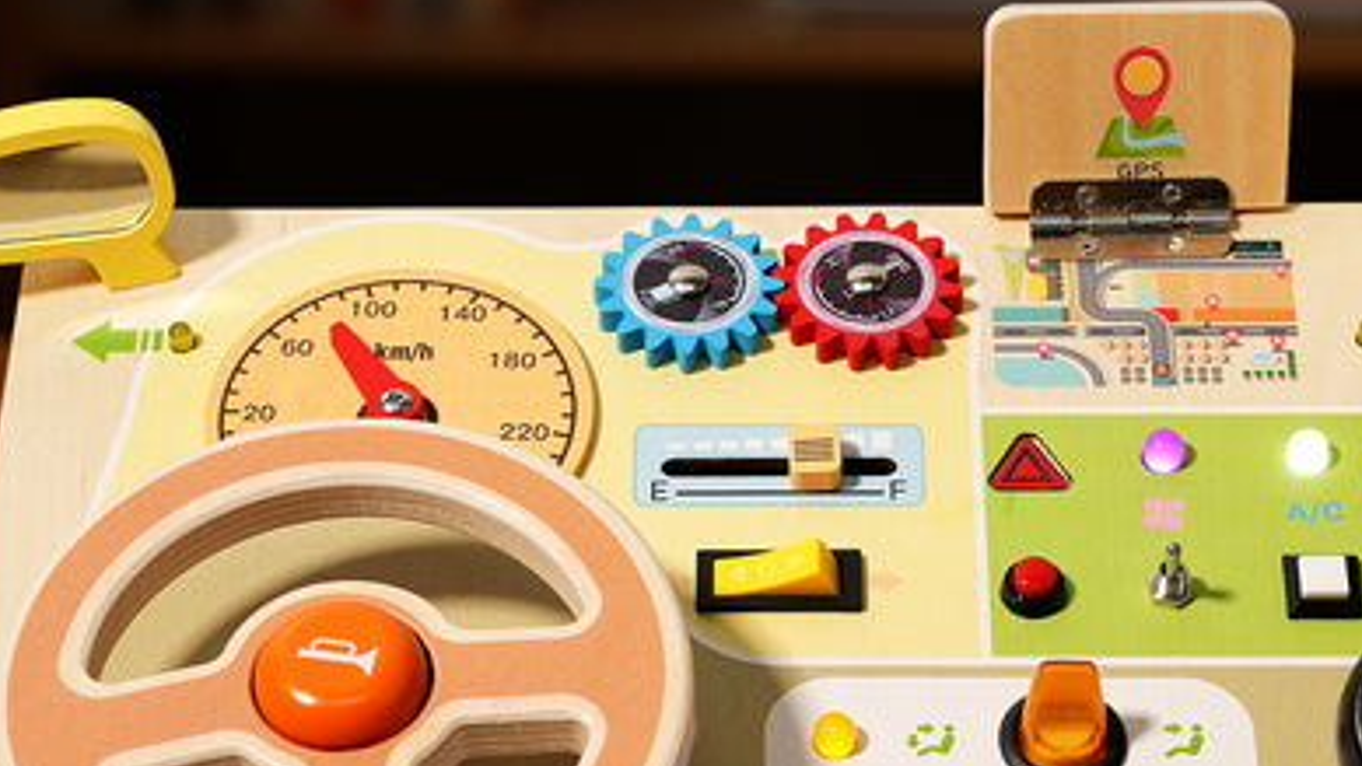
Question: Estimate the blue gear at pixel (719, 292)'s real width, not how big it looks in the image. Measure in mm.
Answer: Somewhere near 47 millimeters.

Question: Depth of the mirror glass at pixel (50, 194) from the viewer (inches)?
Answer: I'd estimate 38.4 inches.

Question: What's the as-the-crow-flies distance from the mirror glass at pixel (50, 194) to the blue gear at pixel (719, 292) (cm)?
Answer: My estimate is 17.3 centimeters.

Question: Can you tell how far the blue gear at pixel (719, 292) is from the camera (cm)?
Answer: It's roughly 95.8 centimeters from the lens.

